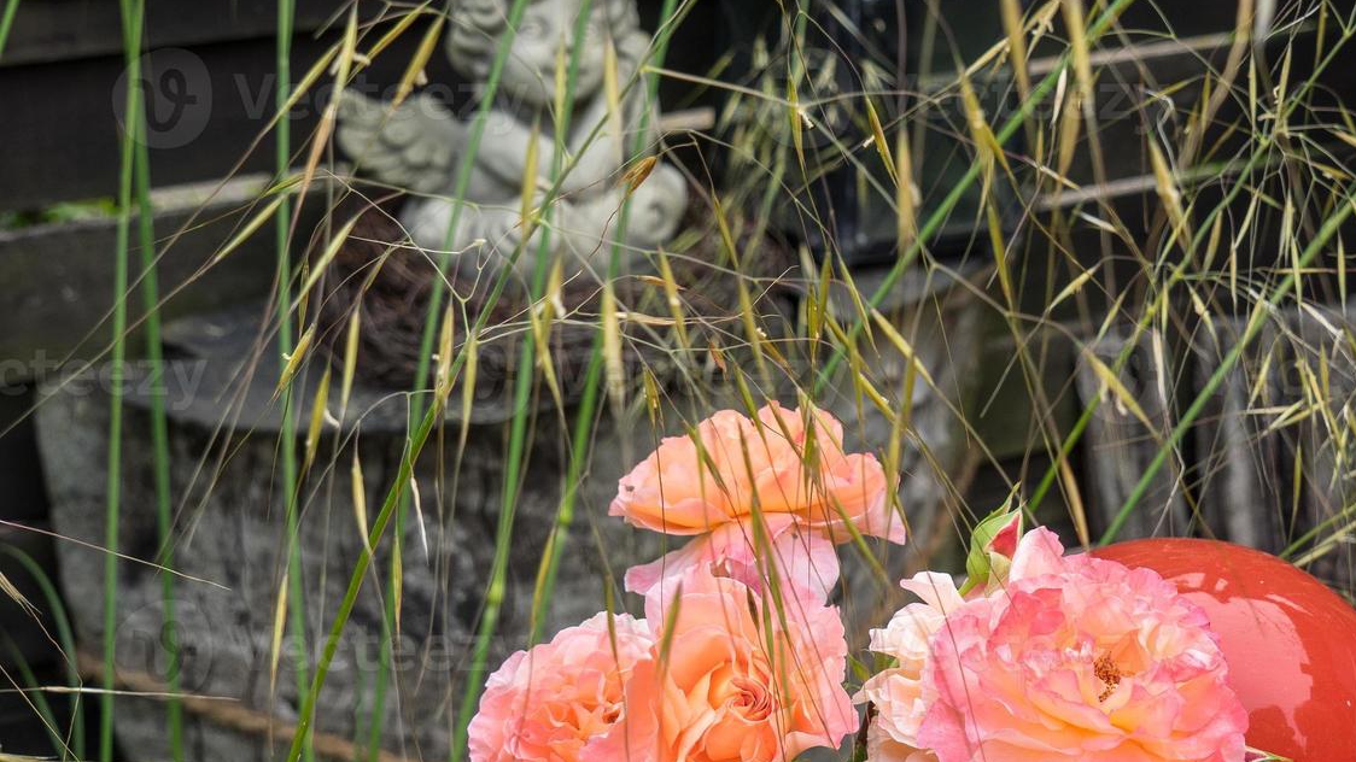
closer to viewer the red glass garden ball vs the peach rose bloom at x=1082, y=716: The peach rose bloom
distance the peach rose bloom at x=1082, y=716 to the red glass garden ball at x=1303, y=725: 15.1 cm
viewer distance to the orange rose at x=760, y=478: 69.2 cm
